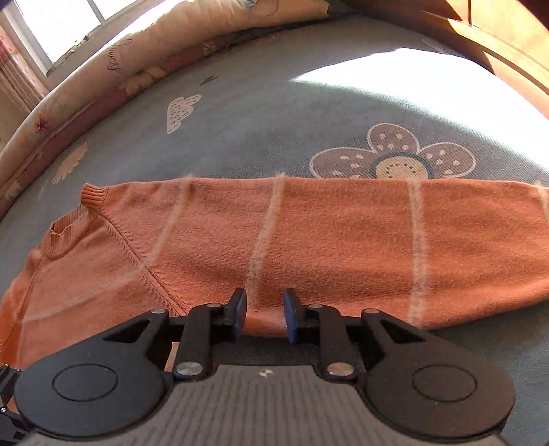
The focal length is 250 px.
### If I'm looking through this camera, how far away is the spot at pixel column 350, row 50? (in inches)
13.7 in

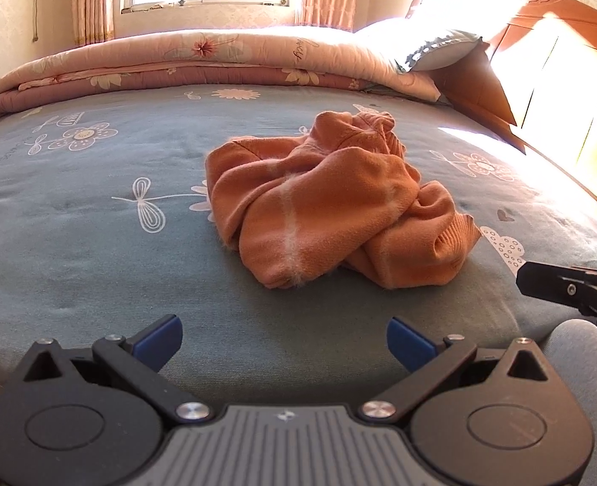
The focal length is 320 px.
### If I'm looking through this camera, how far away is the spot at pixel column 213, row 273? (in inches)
12.2 in

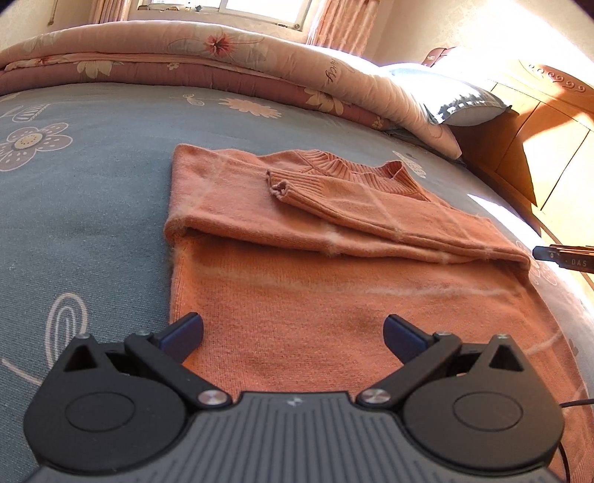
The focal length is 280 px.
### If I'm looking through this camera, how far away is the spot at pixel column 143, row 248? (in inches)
6.9 in

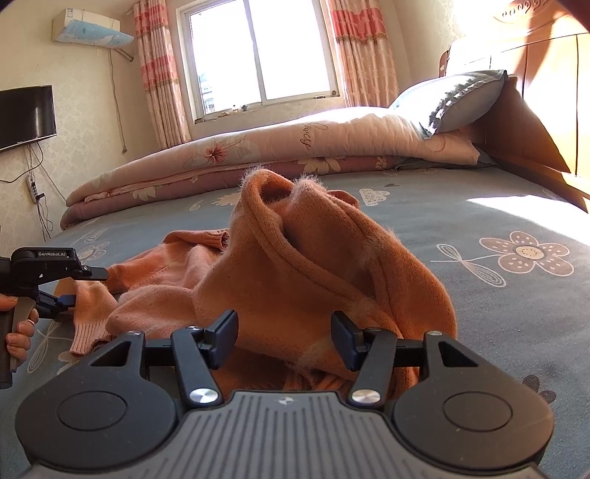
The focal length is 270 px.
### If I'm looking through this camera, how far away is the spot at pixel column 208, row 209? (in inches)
28.9 in

